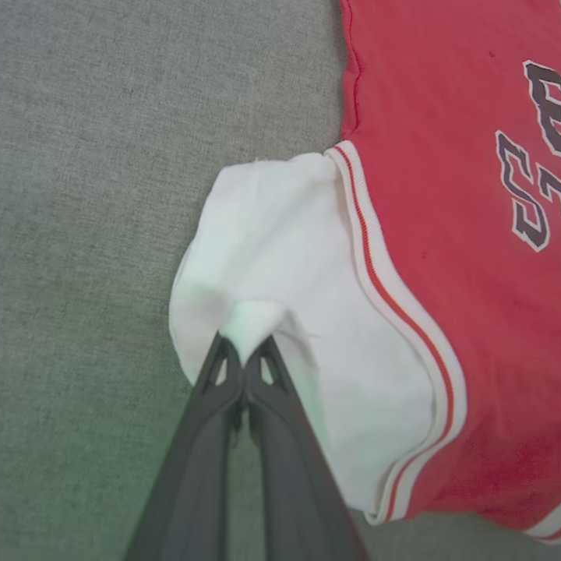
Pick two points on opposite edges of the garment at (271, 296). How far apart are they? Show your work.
Actual size ≈ 12.8 cm
Edges: (218, 175), (367, 512)
Size in the image = √((367 − 218)² + (512 − 175)²) = 368 px
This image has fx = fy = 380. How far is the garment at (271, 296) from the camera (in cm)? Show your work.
Distance from the camera = focal length × actual size ÷ size in the image = 380 × 12.8 ÷ 368 = 13.2 cm
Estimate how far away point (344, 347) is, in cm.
13.2
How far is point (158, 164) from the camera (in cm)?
14.7
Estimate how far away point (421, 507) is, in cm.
13.3
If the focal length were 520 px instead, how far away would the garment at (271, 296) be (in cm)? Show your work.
Distance from the camera = focal length × actual size ÷ size in the image = 520 × 12.8 ÷ 368 = 18.1 cm
